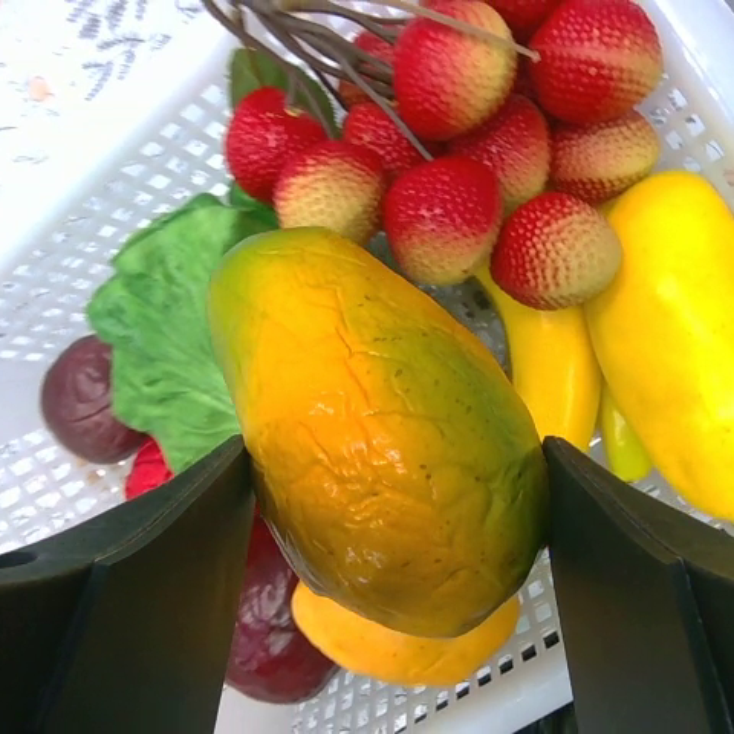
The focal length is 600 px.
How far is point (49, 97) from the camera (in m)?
0.320
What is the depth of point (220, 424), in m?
0.232
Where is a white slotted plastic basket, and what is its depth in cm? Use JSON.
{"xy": [0, 312], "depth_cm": 24.7}
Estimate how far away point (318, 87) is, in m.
0.210
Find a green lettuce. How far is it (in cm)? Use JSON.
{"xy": [170, 393], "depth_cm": 23.2}
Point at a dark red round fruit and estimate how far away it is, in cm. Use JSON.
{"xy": [75, 393], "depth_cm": 27.5}
